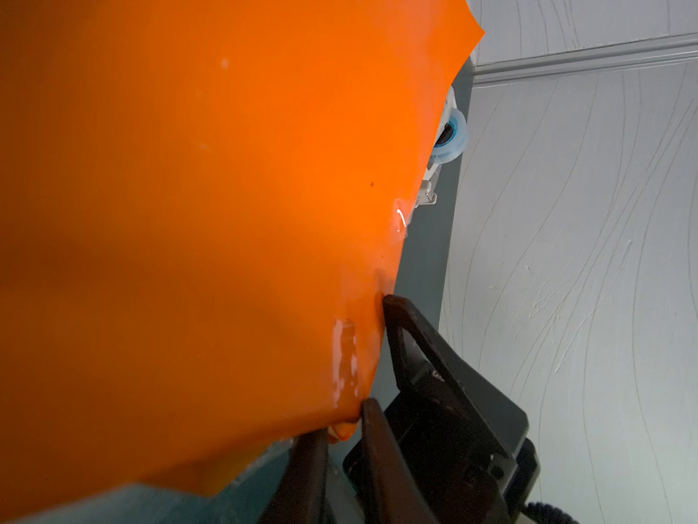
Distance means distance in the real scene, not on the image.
dist the spot at pixel (628, 417) to the spot at pixel (587, 464)	4.5 in
the spot at pixel (561, 289) camera range	23.1 in
the spot at pixel (568, 160) to the spot at pixel (620, 57) dist	7.2 in
the spot at pixel (634, 316) depth value	21.2 in
the spot at pixel (607, 73) ↔ the spot at pixel (561, 289) distance	15.7 in
